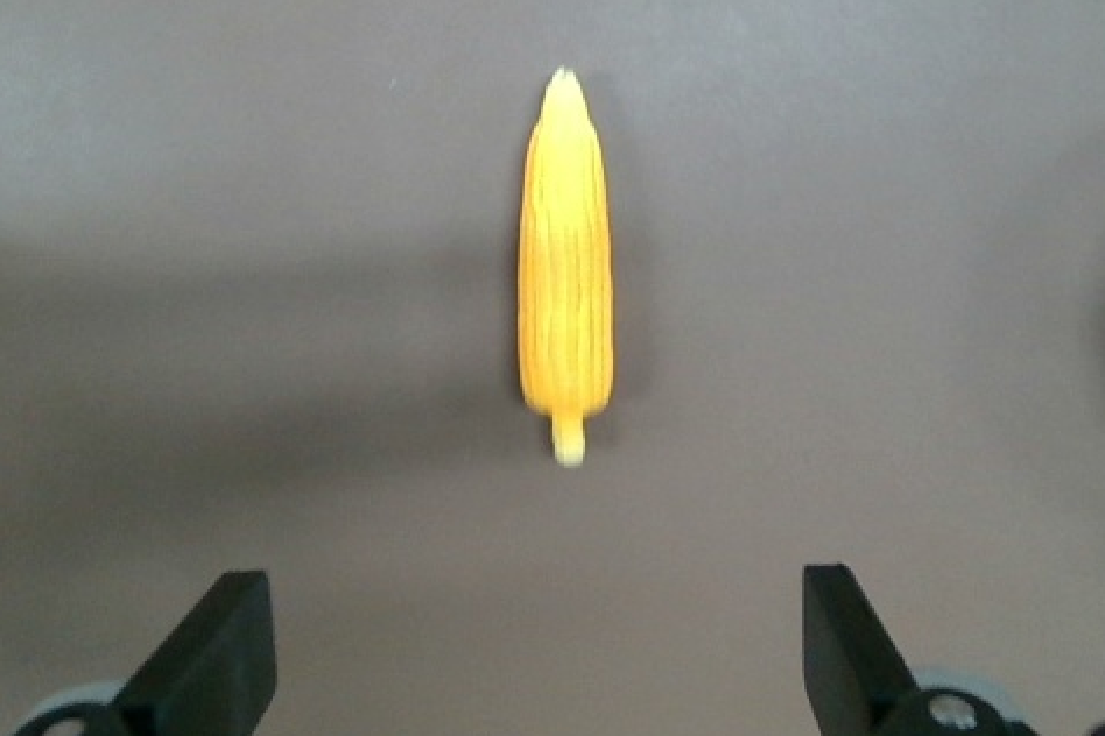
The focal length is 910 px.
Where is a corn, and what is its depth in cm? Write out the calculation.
Position in the image: (565, 273)
Opposite edges: (565, 68), (565, 466)
Span in pixels = 466 - 68 = 398 px
Physical span ≈ 21.4 cm
Distance from the camera = focal length * physical span / span in pixels = 910 * 21.4 / 398 = 48.9 cm
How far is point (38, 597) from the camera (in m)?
0.53
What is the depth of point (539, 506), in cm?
52.0
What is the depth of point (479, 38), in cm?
48.2
